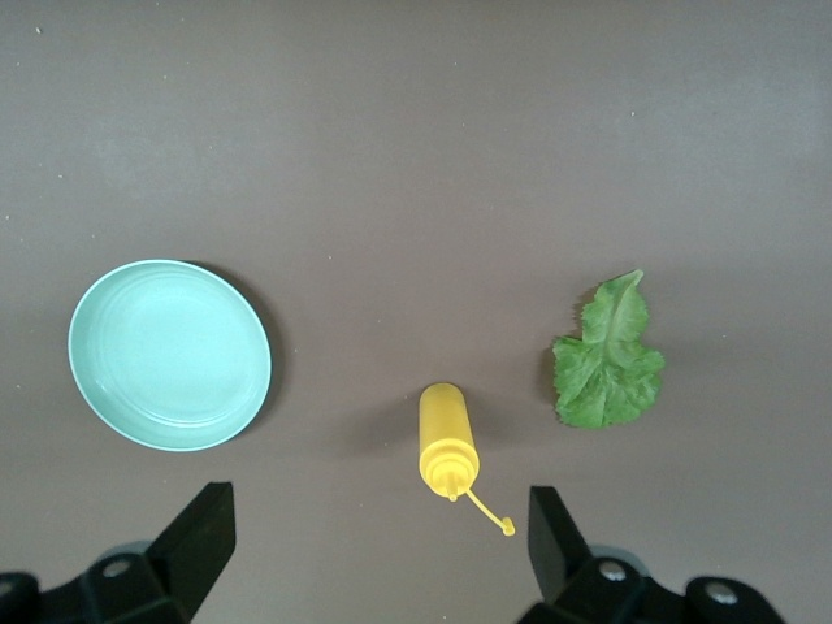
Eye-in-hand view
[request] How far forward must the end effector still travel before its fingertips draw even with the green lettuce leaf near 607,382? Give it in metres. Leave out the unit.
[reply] 0.347
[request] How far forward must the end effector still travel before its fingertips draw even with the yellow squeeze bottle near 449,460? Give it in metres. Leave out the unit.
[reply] 0.208
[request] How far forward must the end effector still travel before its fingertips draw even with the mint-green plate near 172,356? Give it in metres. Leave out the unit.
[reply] 0.351
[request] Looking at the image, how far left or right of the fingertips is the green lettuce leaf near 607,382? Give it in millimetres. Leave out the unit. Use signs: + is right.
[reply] 208
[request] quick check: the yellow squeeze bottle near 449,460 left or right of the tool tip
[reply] right
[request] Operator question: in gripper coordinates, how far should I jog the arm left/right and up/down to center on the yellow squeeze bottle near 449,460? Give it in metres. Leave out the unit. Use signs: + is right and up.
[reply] 0.036, -0.075
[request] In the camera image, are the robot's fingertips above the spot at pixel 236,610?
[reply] yes
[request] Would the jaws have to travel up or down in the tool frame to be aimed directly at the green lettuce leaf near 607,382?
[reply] down
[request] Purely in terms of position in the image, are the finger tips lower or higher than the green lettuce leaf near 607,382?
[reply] lower
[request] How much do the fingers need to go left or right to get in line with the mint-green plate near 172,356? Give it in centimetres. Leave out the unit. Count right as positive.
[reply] -23.9
